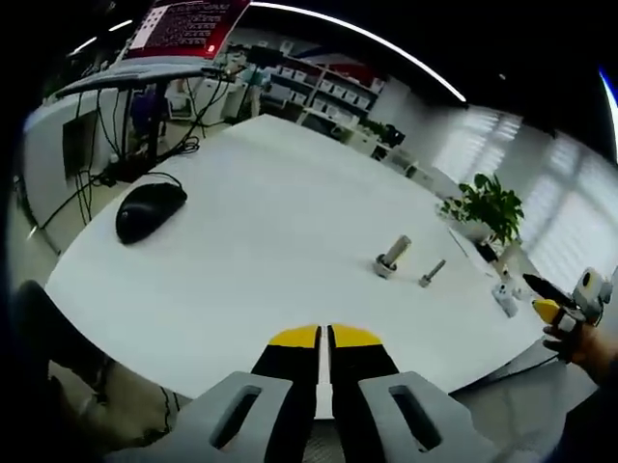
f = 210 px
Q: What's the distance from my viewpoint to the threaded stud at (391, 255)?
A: Around 28.8 centimeters
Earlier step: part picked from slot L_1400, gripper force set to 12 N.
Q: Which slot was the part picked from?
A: L_1400
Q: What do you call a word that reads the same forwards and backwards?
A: It is called a palindrome.
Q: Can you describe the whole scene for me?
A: A wide-angle view looks over a white table in an indoor workspace, with a black mouse on the left and small metal parts on the right. A monitor, cables and shelves are in the background, and a green plant stands near bright windows. A hand holding a device with a yellow tip is visible at the right.
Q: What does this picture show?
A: A gripper with yellow and black fingertips points toward a white table holding a black computer mouse and a couple of bolt-like metal parts.
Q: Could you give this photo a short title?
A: Gripper over a white table
